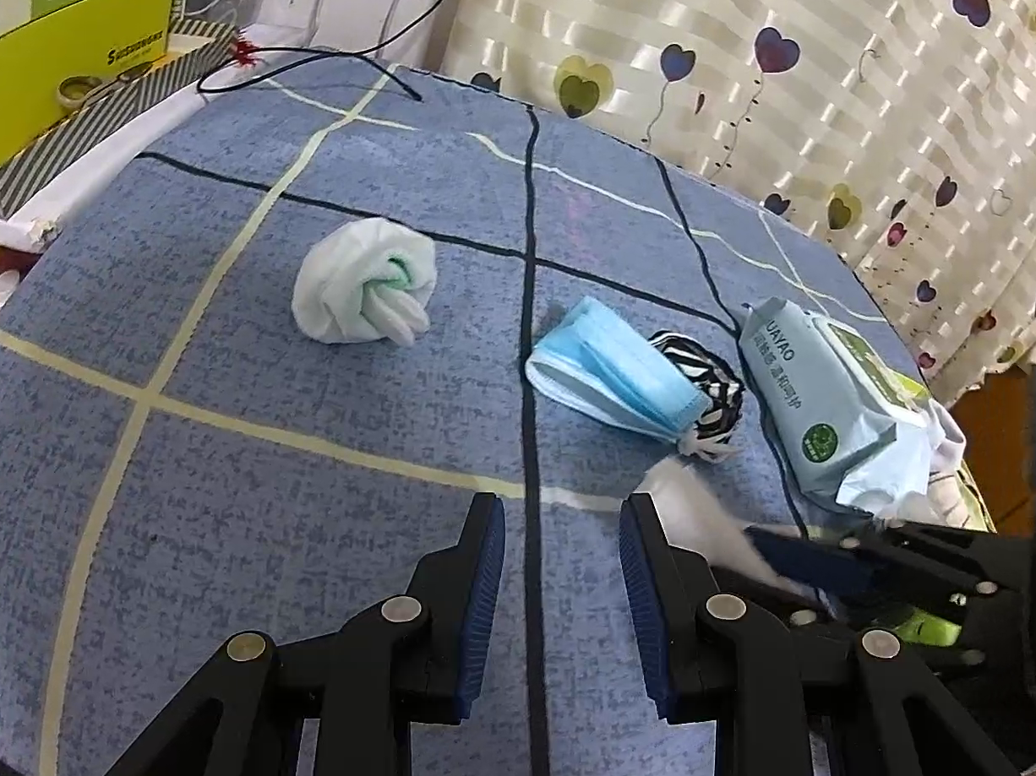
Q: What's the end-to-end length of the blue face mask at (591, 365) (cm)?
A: It's about 8.6 cm long.
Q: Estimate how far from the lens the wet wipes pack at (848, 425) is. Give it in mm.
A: I'd estimate 272 mm.
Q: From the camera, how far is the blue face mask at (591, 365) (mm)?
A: I'd estimate 253 mm.
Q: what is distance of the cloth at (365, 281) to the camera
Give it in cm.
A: Looks like 19.9 cm.
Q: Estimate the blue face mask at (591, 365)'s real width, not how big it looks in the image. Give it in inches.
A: About 1.8 in across.
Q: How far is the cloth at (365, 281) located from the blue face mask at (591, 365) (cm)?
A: About 11.4 cm, straight-line.
